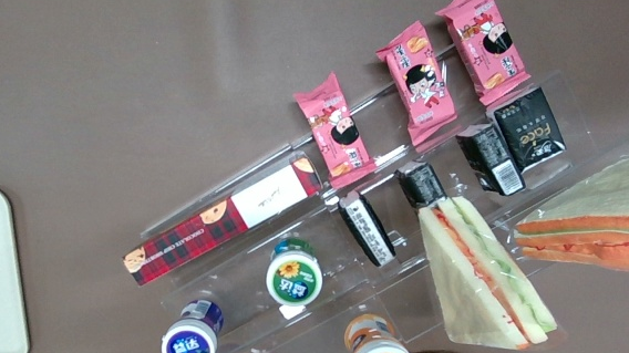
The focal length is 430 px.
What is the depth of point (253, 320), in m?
0.59
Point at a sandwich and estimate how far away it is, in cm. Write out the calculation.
Pixel: (492, 304)
Edges: (423, 208), (514, 347)
Size in pixels = sqrt((514 - 423)**2 + (347 - 208)**2) = 166 px
True size ~ 14.7 cm
Distance = focal length * true size / size in pixels = 430 * 14.7 / 166 = 38.1 cm
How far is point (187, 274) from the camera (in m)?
0.59
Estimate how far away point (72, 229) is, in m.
0.59
